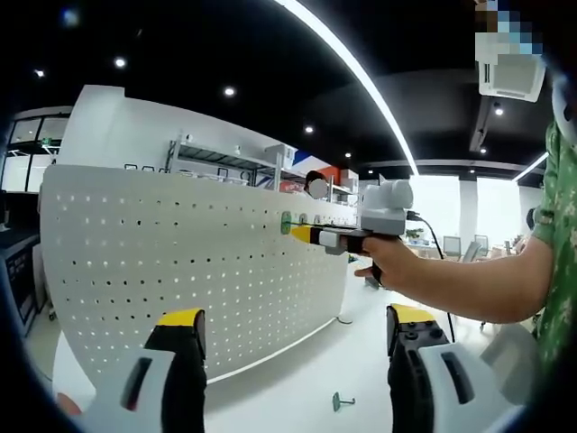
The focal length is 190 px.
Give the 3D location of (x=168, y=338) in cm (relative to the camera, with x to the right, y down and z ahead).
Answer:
(-5.8, 5.5, 6.2)

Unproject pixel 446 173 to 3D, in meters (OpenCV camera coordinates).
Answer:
(4.562, -1.416, 4.184)

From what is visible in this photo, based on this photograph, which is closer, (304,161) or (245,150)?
(245,150)

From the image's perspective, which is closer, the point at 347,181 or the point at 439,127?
the point at 439,127

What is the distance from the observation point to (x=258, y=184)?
3.301 meters

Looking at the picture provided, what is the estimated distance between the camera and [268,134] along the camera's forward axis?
3.354 meters

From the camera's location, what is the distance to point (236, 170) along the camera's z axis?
2958 mm

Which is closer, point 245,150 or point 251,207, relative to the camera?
point 251,207

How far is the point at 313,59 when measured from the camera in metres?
1.677

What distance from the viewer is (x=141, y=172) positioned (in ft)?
0.578

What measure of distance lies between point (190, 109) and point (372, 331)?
3.201m

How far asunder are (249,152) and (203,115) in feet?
3.476

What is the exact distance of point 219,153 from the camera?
2.195 m

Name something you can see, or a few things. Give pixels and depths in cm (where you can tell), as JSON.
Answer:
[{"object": "loose green hook", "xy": [341, 401]}, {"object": "white perforated mounting plate", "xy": [179, 262], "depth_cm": 22.4}]

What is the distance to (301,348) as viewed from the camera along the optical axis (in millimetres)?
407

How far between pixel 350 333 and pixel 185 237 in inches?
19.95

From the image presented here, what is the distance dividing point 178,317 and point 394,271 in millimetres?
241

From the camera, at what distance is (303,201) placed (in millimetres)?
403
